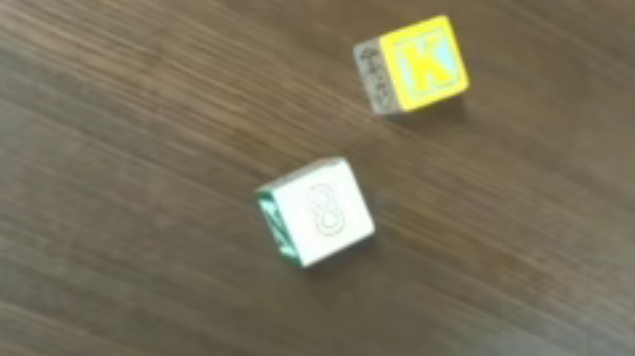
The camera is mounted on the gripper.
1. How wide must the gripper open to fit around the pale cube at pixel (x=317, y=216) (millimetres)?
Best guess: 34 millimetres.
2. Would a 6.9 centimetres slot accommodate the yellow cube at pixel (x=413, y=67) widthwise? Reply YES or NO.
YES
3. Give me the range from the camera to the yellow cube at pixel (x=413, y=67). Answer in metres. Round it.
Depth: 0.32 metres.
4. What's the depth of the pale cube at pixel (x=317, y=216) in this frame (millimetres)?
Looks like 306 millimetres.
